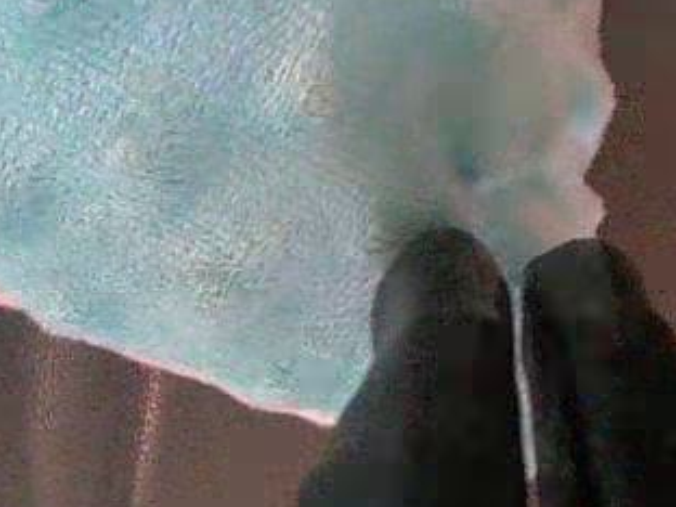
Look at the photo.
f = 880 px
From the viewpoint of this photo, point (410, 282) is 9 cm away.
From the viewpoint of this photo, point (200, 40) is 9 cm away.
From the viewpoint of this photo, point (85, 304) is 11 cm away.
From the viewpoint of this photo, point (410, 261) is 9 cm away.
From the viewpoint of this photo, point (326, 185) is 10 cm away.
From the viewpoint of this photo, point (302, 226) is 10 cm away.
